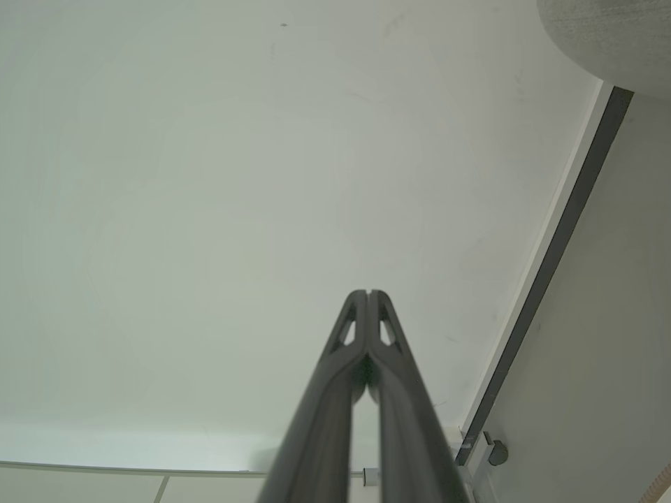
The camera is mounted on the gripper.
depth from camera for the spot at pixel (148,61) ~21.8 in.
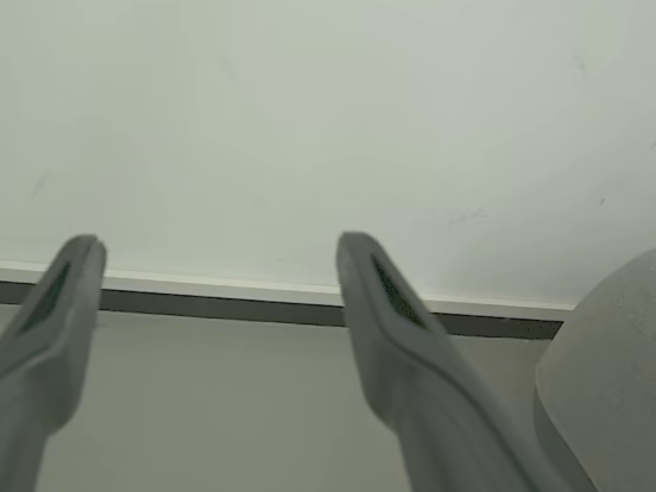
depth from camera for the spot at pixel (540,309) ~38.2 in.
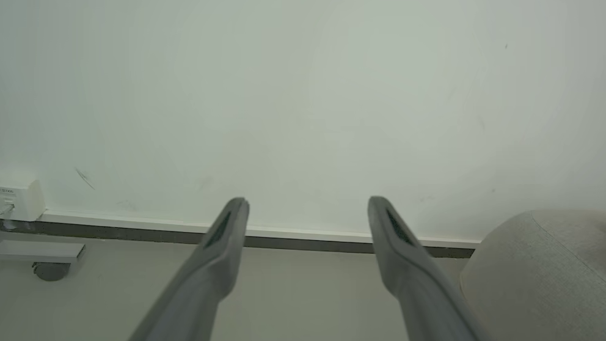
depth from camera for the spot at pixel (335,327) ~24.9 in.
